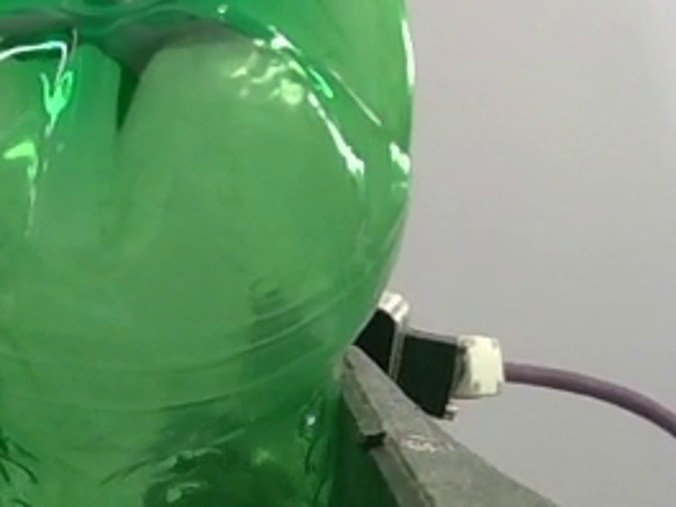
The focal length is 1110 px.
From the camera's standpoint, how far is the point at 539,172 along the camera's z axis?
2.797ft

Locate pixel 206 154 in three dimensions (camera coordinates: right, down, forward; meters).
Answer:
(-0.012, -0.008, 0.094)

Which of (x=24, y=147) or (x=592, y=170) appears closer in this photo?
(x=24, y=147)

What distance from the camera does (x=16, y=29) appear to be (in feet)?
0.317

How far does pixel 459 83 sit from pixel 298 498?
75.3 centimetres

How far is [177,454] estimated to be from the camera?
0.370ft

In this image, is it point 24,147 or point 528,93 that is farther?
point 528,93

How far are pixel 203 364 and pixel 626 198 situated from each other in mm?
788

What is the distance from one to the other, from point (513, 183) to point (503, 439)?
18.9 cm

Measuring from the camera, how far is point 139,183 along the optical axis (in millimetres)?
94

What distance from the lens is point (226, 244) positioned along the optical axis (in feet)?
0.319

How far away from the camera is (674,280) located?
85.0 cm

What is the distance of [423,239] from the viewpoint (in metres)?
0.844

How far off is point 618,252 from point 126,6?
0.781 m

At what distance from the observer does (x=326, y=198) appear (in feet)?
0.329

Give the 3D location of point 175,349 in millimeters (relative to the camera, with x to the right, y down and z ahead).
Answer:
(-15, 9, 100)

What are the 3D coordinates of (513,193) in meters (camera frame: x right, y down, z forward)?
(0.127, -0.045, 0.850)

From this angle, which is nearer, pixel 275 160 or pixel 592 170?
pixel 275 160

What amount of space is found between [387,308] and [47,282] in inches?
9.29

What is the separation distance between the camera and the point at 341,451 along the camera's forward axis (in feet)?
0.383

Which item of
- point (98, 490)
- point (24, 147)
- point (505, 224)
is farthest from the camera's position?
point (505, 224)

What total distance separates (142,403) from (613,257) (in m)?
0.777

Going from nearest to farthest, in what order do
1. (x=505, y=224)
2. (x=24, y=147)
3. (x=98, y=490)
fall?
(x=24, y=147)
(x=98, y=490)
(x=505, y=224)
